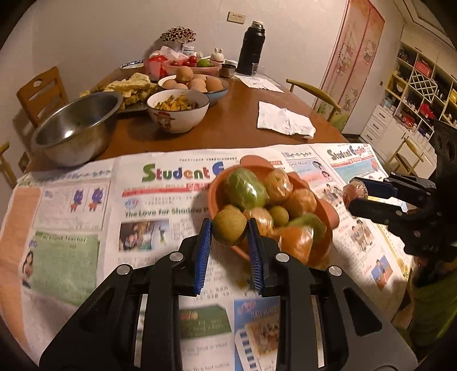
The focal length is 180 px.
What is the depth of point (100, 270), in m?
0.127
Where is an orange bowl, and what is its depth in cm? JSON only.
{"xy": [328, 213], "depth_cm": 19.7}
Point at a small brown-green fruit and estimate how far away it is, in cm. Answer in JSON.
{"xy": [228, 230], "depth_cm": 11.1}
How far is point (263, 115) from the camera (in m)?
0.413
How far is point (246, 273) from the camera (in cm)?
16.0
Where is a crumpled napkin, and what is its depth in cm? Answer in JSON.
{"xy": [286, 120], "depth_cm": 41.2}
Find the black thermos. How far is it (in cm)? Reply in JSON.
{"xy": [251, 48], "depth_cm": 64.1}
